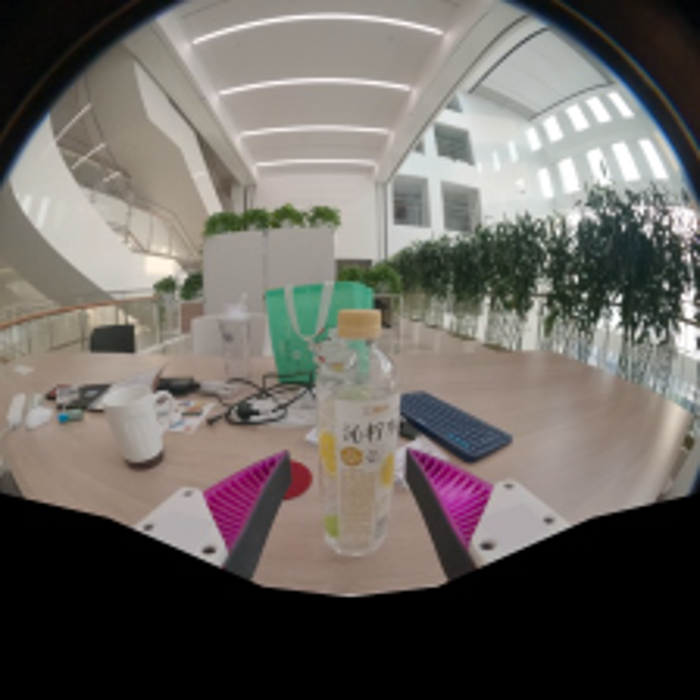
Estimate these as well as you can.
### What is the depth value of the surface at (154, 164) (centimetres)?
approximately 378.6 centimetres

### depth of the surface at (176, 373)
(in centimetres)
approximately 76.7 centimetres

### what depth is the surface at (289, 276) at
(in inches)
approximately 118.2 inches

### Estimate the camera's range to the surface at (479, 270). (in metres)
approximately 2.967 metres

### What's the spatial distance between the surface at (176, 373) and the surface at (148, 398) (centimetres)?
approximately 54.4 centimetres

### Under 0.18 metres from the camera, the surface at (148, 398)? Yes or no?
no

